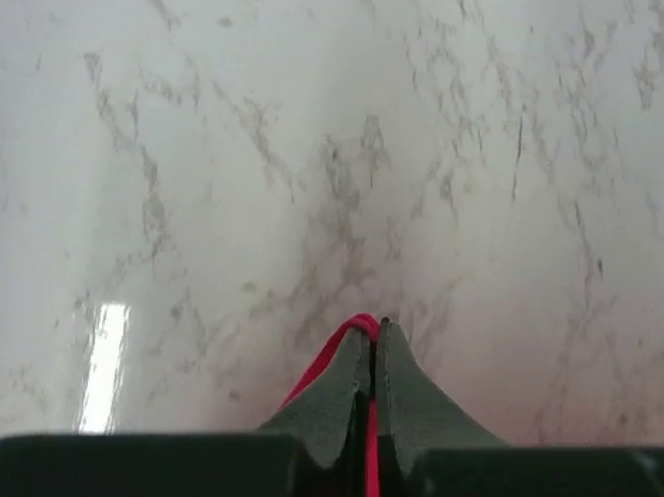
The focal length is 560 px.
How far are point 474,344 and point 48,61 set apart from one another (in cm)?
43.5

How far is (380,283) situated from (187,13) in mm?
284

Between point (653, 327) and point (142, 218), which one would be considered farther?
point (653, 327)

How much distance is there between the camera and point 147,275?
46.2 centimetres

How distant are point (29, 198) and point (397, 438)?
449mm

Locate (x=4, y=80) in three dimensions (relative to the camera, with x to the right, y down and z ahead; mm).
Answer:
(-251, -129, 451)

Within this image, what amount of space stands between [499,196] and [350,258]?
0.16 metres

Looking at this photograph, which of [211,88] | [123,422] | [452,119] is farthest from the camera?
[452,119]

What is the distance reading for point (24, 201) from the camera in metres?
0.45

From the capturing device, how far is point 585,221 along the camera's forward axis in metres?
0.56

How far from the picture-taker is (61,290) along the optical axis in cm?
44.7

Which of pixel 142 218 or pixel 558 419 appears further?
pixel 558 419

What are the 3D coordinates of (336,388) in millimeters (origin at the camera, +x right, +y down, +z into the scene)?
(1, 25, 97)

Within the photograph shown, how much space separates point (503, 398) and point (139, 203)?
374 mm

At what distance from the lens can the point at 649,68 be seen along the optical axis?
1.935ft

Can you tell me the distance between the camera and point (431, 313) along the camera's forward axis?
0.51 metres

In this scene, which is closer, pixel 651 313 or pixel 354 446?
pixel 354 446

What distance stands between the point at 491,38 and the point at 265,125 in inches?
9.71

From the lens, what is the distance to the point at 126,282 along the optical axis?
18.03 inches

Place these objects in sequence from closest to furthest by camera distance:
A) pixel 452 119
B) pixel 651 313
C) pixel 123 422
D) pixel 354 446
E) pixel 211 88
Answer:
pixel 354 446
pixel 123 422
pixel 211 88
pixel 452 119
pixel 651 313

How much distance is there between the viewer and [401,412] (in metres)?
0.09

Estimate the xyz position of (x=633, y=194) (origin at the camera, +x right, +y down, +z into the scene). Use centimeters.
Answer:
(32.5, -5.8, 57.3)

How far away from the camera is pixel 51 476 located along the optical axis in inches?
1.32
